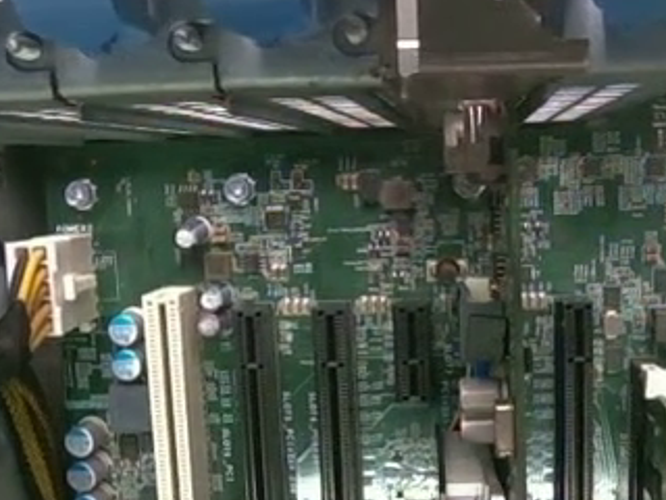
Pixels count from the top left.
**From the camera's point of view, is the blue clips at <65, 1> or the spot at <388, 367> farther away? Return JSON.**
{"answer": "spot at <388, 367>"}

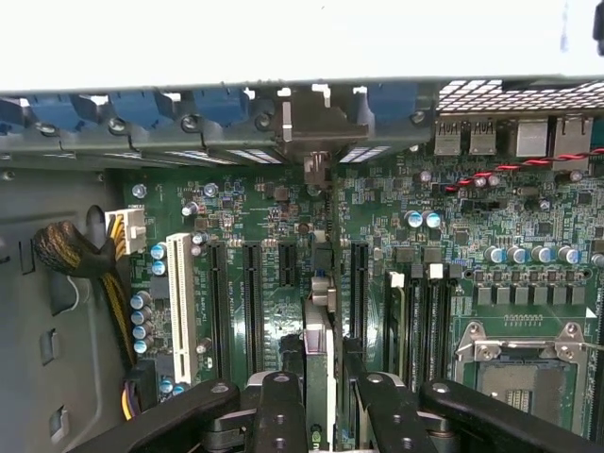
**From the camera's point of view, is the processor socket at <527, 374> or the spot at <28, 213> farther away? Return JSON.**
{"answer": "processor socket at <527, 374>"}

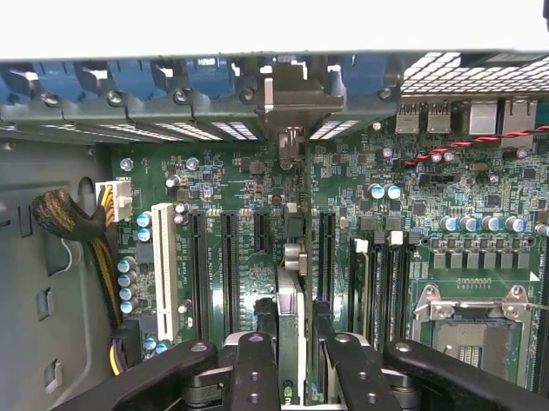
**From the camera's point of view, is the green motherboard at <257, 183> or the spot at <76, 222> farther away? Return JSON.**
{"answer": "green motherboard at <257, 183>"}

